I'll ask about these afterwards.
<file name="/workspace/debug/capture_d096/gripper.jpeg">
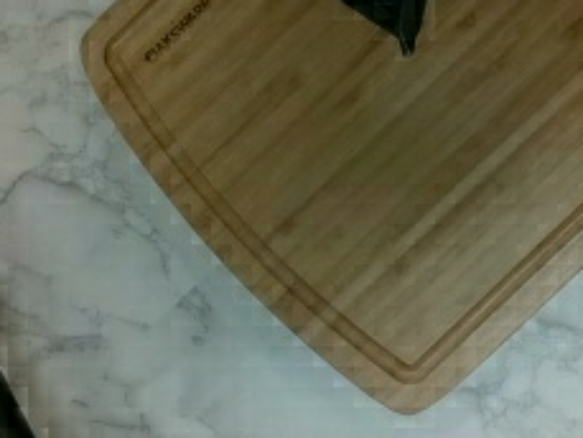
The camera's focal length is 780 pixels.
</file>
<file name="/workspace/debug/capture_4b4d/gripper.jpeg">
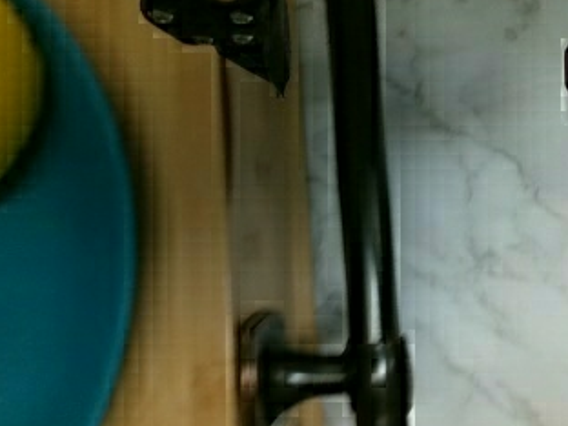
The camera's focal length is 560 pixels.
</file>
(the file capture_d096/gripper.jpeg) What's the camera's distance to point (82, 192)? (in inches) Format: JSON {"result_in": 19.0}
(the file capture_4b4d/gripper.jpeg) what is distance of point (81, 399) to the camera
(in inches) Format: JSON {"result_in": 7.5}
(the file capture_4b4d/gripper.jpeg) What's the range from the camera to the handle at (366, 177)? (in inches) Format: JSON {"result_in": 8.8}
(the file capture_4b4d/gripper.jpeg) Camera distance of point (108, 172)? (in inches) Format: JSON {"result_in": 7.4}
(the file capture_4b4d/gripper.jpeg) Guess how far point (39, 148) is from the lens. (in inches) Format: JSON {"result_in": 8.3}
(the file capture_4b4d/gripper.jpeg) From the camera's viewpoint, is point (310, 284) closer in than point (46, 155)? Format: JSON {"result": false}
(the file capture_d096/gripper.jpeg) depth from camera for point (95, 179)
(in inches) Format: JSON {"result_in": 18.9}
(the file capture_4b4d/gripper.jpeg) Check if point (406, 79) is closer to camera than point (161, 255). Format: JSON {"result": false}
